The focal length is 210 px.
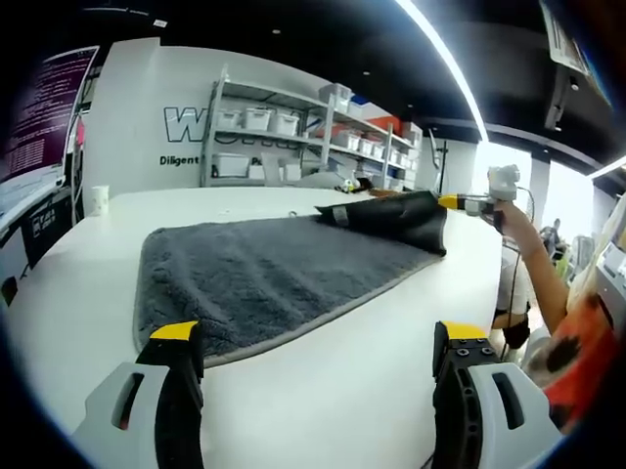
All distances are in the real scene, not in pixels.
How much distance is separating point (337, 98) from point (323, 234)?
9.598 ft

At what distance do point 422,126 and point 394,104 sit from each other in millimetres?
1593

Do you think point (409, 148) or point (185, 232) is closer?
point (185, 232)

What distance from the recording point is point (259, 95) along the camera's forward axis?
2.118 metres

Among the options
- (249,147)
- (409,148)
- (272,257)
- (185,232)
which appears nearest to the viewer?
(272,257)

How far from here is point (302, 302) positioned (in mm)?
201

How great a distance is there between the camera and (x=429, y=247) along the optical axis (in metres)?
0.407

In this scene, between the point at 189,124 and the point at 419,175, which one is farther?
the point at 419,175

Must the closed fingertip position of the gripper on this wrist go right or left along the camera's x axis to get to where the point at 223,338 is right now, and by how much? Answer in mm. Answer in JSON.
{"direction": "left", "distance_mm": 71}

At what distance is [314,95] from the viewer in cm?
291.5

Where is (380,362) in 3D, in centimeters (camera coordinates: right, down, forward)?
(5.2, 10.5, 14.0)

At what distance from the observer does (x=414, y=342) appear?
16.3 centimetres

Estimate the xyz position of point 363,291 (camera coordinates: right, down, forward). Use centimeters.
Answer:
(5.5, 6.8, 23.6)

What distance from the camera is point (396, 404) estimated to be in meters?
0.101

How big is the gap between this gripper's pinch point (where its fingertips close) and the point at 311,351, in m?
0.051

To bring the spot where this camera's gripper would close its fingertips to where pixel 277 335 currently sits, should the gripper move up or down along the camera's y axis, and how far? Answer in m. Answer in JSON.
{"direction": "down", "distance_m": 0.033}

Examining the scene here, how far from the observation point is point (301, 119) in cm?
292.6

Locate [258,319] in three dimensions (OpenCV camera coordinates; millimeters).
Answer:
(-51, 75, 168)

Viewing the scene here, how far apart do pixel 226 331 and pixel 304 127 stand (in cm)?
334.9

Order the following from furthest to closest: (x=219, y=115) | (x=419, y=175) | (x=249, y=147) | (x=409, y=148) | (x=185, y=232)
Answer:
(x=419, y=175) > (x=409, y=148) > (x=249, y=147) > (x=219, y=115) > (x=185, y=232)

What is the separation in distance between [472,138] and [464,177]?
3.858 ft

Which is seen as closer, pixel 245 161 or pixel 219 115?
pixel 219 115

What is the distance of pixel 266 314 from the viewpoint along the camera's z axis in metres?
0.176

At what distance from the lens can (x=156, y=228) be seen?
34.0cm

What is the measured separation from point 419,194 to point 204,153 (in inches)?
102.17

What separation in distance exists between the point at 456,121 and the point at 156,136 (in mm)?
5986

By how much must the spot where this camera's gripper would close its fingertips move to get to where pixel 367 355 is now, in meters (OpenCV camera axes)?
(0.045, 0.051, 0.025)
